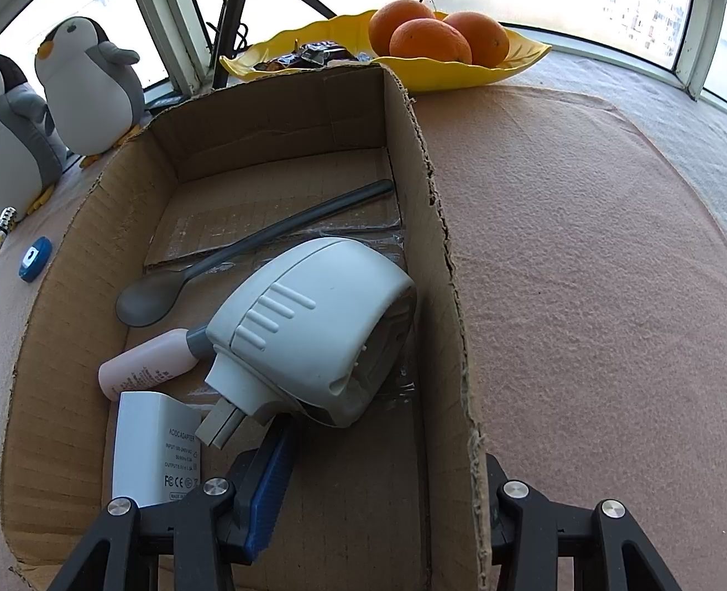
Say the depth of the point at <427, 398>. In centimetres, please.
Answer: 11.1 cm
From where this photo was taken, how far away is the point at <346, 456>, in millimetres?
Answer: 115 mm
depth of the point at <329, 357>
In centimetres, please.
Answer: 8.3 cm
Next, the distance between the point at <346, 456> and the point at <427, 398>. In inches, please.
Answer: 1.5 in
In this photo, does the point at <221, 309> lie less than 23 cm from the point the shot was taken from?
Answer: yes
